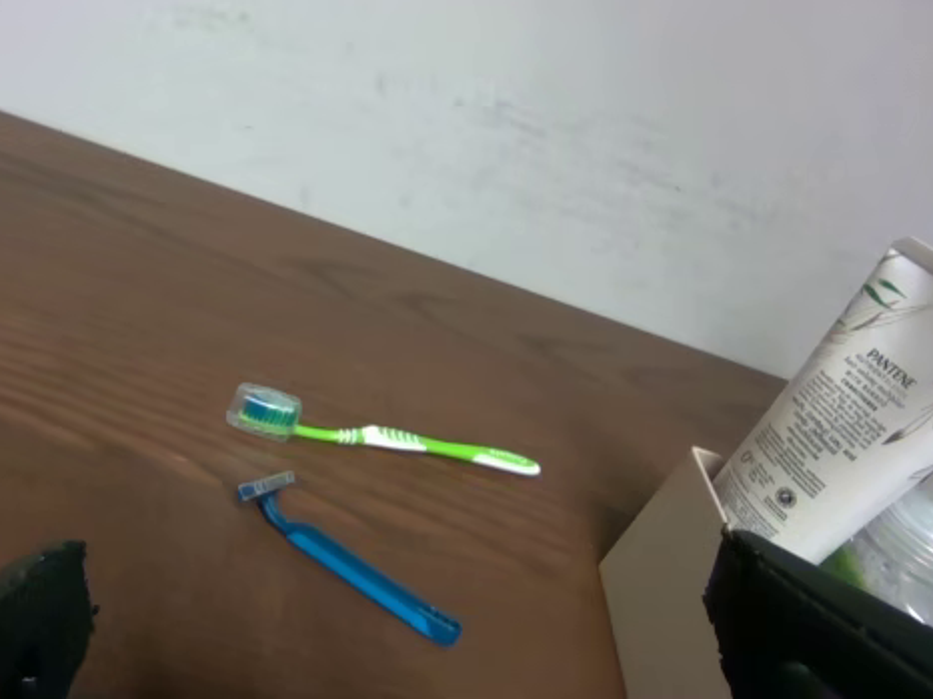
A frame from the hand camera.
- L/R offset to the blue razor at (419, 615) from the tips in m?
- Right by 0.014m
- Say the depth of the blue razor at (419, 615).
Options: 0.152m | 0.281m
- 0.281m
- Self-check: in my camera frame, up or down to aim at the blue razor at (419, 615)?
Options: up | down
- down
